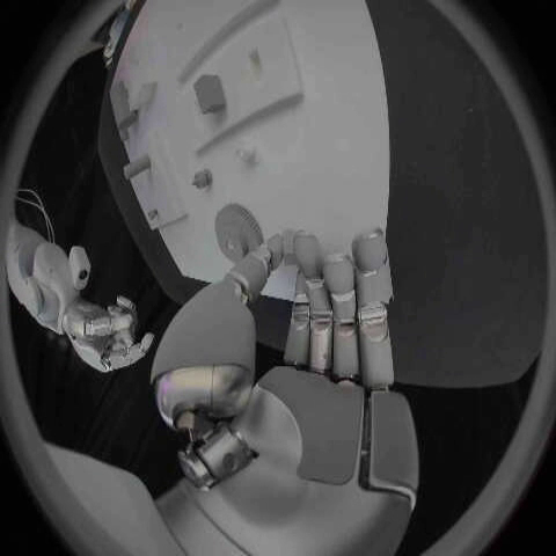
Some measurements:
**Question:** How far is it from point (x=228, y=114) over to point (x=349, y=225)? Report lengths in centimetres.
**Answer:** ~12 centimeters

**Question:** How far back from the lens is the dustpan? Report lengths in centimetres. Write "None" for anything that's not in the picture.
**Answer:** None

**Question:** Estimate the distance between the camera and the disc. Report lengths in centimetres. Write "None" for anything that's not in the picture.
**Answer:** ~15 centimeters

